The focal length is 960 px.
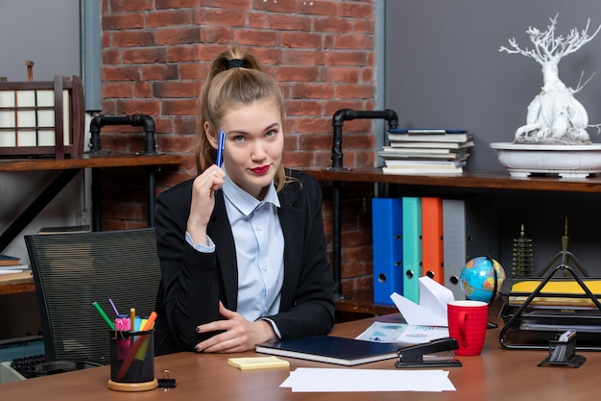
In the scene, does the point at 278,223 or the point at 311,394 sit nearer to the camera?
the point at 311,394

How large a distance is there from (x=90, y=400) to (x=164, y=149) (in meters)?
2.03

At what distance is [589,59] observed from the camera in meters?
3.35

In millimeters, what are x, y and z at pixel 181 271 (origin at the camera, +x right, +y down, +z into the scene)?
(-258, 155, 2098)

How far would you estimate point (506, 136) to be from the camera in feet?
11.7

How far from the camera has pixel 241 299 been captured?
7.39ft

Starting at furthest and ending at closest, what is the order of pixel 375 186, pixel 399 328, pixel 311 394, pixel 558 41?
pixel 375 186 → pixel 558 41 → pixel 399 328 → pixel 311 394

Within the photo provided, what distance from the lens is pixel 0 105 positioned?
321 cm

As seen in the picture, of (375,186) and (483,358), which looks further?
(375,186)

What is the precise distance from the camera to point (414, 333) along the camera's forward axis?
6.96ft

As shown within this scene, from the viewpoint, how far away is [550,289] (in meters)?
2.11

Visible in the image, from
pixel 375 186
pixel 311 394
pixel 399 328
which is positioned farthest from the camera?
pixel 375 186

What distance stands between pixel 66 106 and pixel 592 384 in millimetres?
2135

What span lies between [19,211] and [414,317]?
6.32ft

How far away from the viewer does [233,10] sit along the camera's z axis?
11.4 ft

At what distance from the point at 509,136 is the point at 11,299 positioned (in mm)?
1952

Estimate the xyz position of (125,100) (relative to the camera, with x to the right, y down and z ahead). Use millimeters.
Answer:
(-671, -383, 3688)

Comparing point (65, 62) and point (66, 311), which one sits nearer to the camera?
point (66, 311)

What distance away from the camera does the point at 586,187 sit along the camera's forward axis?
2902 mm

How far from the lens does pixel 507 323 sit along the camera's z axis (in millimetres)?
1966

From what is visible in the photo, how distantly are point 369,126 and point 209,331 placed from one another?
2111 mm

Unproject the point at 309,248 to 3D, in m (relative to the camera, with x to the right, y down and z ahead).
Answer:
(0.02, 0.12, 2.35)

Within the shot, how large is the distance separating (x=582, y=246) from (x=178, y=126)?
1511mm
